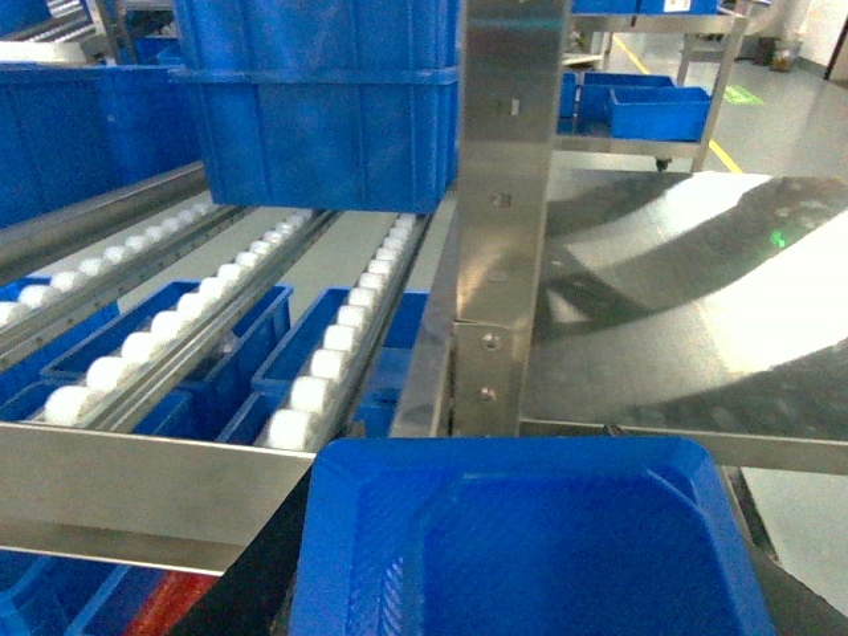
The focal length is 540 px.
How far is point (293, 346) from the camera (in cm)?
112.0
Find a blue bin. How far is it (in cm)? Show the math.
Position in the image: (534, 537)
Endpoints: (304, 537), (740, 537)
Span in pixels = 740 − 304 = 436 px
Physical span ≈ 5.2 cm
Distance from the camera = focal length × physical span ÷ span in pixels = 540 × 5.2 ÷ 436 = 6.4 cm
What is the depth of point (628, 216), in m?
0.783
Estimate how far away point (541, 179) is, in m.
0.294
